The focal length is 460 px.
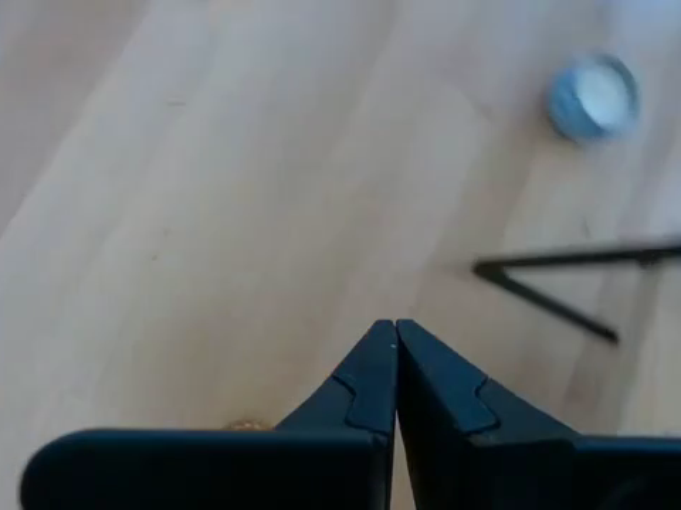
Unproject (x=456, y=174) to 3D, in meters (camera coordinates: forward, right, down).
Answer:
(0.331, 0.084, -0.058)

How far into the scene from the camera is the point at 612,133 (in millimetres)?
335

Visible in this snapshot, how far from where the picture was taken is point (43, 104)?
0.862ft

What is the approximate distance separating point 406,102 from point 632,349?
21.7 cm

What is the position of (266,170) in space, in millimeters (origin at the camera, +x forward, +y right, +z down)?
(294, -47, -54)

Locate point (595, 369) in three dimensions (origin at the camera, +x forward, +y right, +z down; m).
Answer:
(0.349, 0.198, 0.089)

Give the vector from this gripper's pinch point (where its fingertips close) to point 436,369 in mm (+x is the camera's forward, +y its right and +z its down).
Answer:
(-32, 4, -1)

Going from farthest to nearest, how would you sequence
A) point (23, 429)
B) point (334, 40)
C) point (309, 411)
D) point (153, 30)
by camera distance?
1. point (334, 40)
2. point (153, 30)
3. point (23, 429)
4. point (309, 411)

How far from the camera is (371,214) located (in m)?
0.311

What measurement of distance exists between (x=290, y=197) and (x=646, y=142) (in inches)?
12.34

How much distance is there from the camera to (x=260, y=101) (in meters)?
0.297

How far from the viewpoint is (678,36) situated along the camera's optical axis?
1.343ft

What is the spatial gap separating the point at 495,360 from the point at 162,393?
0.223 metres

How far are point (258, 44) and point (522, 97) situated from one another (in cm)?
20.3

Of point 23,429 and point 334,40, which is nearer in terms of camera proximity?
point 23,429

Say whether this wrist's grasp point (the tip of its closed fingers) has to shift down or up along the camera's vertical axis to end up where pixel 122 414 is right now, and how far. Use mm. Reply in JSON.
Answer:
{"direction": "down", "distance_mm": 70}

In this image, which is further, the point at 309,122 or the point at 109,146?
the point at 309,122

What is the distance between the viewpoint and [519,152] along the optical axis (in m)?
0.348

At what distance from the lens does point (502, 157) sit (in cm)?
34.4

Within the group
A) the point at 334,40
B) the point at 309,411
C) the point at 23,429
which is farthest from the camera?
the point at 334,40

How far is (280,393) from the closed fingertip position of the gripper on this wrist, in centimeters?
19.2

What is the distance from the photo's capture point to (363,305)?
0.303 m

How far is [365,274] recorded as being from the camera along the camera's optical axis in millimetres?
305

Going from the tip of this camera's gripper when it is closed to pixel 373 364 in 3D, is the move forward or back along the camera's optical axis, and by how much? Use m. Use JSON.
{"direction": "back", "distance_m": 0.030}

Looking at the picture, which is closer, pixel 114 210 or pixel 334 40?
pixel 114 210

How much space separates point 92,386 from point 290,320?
11.6 centimetres

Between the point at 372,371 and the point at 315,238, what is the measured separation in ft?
0.741
